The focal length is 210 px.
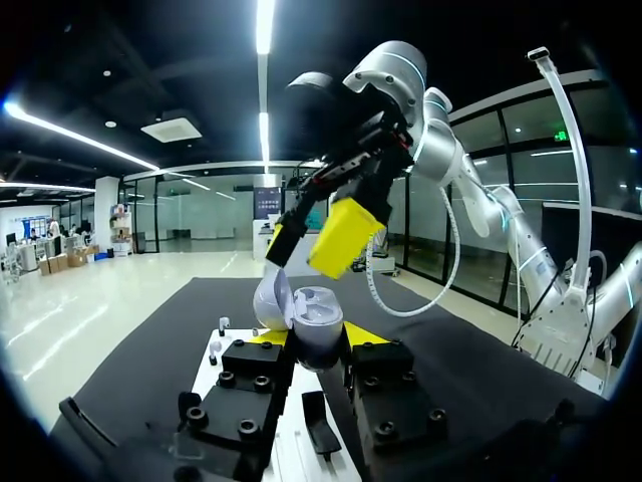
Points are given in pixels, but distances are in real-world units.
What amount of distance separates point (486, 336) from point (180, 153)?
5.60 metres

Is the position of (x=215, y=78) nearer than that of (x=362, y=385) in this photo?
No

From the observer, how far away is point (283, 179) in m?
4.89

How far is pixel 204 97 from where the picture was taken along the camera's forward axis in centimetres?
216.5

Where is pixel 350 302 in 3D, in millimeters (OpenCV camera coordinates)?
(63, 140, 495)

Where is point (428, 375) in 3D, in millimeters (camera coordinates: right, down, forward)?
(140, 175, 219)

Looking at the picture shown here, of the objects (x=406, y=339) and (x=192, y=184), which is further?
(x=192, y=184)

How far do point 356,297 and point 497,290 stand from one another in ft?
7.37

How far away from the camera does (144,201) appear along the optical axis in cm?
408.9

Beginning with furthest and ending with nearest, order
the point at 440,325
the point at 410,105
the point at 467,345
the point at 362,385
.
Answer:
1. the point at 440,325
2. the point at 467,345
3. the point at 410,105
4. the point at 362,385

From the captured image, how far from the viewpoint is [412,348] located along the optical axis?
0.942ft

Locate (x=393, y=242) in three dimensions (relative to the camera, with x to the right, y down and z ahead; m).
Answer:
(1.312, -0.039, 3.863)

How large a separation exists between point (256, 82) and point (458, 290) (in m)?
3.81

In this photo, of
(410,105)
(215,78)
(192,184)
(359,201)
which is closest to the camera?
(359,201)

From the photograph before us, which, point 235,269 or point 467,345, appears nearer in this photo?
point 467,345

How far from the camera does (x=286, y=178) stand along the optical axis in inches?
198.01

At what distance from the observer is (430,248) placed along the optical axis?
2940 millimetres

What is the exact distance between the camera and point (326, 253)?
0.10 meters

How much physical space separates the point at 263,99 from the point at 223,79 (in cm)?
66.7

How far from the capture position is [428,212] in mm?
2990

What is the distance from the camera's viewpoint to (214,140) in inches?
141.46

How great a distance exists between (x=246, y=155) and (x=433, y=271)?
4.80 m

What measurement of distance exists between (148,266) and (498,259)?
215.05 inches
